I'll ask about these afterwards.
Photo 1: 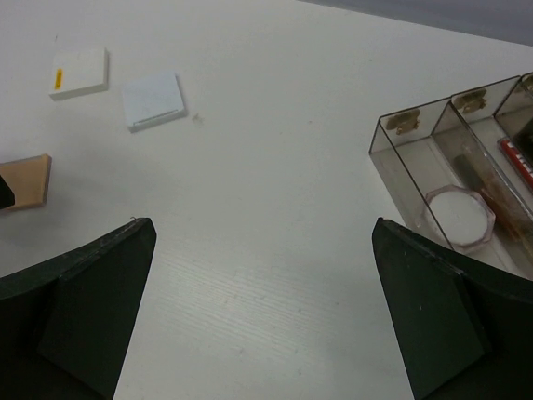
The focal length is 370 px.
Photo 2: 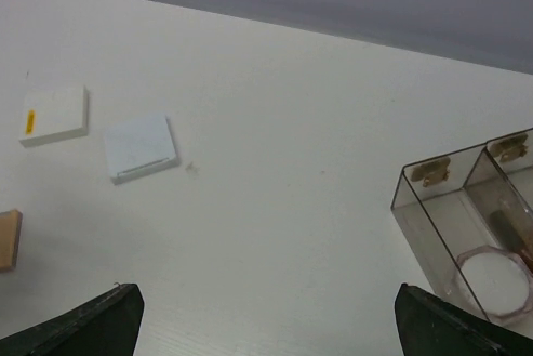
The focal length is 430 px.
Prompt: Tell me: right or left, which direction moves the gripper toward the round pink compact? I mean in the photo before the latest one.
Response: right

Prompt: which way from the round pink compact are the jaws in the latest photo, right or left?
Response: left

